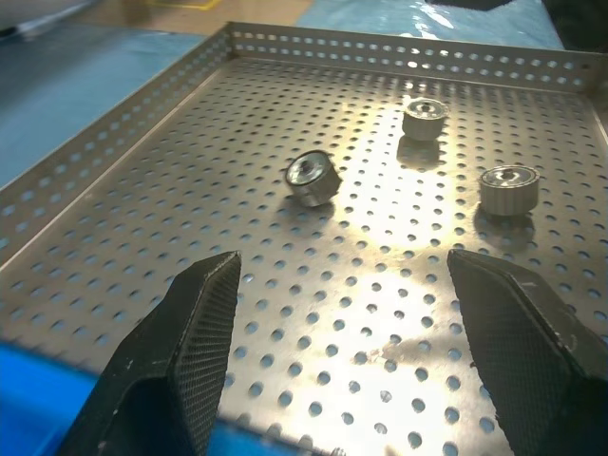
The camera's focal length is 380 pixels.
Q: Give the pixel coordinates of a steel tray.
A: (x=114, y=171)
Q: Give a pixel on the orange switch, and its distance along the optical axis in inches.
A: no orange switch visible
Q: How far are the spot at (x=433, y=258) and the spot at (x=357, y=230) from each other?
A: 2.0 in
